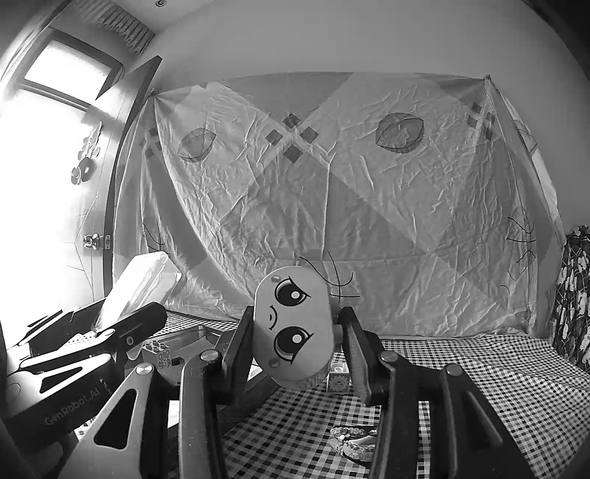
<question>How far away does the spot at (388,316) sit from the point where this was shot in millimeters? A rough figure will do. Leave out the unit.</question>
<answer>462</answer>
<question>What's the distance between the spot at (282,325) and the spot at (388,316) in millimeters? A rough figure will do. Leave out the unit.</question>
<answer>430</answer>
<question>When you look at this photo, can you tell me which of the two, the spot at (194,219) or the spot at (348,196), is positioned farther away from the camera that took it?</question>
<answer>spot at (194,219)</answer>
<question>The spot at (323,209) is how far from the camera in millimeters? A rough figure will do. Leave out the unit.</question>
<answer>494</answer>
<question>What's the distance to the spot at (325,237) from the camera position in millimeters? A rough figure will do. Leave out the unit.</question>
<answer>492</answer>
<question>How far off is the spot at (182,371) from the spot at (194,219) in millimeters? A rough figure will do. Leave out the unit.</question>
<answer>578</answer>
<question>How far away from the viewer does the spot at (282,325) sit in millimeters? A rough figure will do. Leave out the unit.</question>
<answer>101</answer>
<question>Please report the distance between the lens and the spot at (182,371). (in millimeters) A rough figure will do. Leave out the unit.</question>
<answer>65</answer>
